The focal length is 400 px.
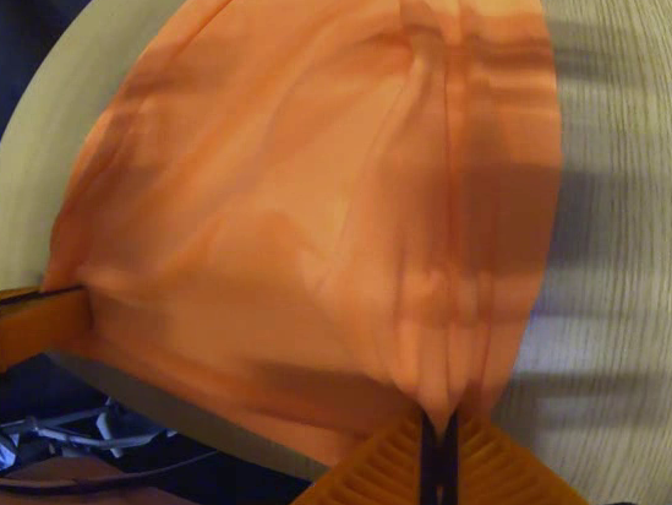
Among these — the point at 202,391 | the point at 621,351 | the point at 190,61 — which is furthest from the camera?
the point at 190,61

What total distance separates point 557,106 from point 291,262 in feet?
0.43

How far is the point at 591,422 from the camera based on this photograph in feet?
0.36

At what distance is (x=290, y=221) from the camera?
6.44 inches

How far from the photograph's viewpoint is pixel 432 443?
11.2cm

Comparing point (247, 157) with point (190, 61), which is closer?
point (247, 157)

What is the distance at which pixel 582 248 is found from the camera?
0.12 m

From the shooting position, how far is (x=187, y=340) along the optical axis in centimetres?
17.7

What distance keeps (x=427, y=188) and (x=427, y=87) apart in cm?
5.1

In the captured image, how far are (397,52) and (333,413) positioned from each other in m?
0.18

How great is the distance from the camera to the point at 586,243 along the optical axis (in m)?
0.12

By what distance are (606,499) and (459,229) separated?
5.68 inches

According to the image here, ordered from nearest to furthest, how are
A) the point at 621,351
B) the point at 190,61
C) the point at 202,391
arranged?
the point at 621,351
the point at 202,391
the point at 190,61

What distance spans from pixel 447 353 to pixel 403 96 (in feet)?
0.38

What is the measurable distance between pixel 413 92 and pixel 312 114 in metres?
0.05

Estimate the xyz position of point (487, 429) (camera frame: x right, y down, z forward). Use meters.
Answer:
(0.046, 0.067, 0.110)

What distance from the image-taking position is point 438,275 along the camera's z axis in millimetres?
133

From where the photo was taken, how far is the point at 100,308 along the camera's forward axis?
0.20 m

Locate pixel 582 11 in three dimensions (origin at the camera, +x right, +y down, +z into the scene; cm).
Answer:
(11.6, -14.6, 13.6)

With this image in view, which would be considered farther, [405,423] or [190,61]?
[190,61]

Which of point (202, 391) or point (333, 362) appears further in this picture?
point (202, 391)

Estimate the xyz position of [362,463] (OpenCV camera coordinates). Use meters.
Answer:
(0.004, 0.070, 0.100)

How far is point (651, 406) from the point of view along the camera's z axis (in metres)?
0.10
